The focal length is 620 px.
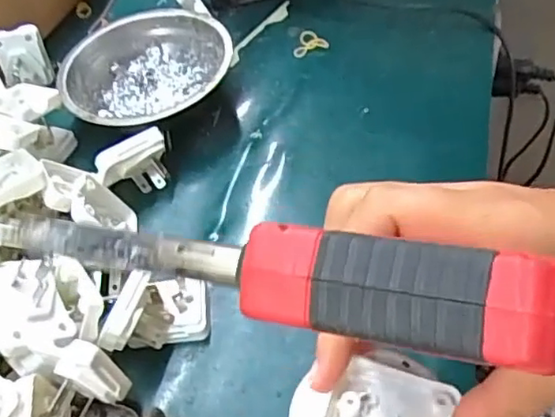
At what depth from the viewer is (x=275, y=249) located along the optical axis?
0.168m

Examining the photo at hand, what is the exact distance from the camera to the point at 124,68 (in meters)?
0.495

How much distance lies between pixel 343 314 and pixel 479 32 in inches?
15.84

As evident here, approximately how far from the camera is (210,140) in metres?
0.452

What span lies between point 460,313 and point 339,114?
32.8cm

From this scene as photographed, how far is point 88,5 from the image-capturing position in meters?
0.564

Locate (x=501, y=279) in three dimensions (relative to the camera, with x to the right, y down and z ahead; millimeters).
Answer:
(53, 17, 148)

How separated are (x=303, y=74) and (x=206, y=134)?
9.5 centimetres

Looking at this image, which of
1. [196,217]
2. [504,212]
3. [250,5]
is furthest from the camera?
[250,5]

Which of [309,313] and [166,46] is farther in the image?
[166,46]

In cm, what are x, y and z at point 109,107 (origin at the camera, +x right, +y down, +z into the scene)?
(-12.9, -7.8, 47.4)

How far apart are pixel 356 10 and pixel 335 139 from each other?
0.439 feet

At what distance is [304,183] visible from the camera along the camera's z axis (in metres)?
0.414

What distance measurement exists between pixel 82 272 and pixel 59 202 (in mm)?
68

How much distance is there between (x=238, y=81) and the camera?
48.7cm

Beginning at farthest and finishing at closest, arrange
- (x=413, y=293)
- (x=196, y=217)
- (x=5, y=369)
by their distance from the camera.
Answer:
(x=196, y=217), (x=5, y=369), (x=413, y=293)

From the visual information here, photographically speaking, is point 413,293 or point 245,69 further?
point 245,69

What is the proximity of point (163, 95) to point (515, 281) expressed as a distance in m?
0.362

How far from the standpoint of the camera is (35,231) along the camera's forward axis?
8.12 inches

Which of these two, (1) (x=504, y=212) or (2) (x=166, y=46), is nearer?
(1) (x=504, y=212)

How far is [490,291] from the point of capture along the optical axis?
0.148 metres

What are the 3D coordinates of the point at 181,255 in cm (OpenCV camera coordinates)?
(-2.9, 1.4, 18.6)

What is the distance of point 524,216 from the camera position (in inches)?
8.08
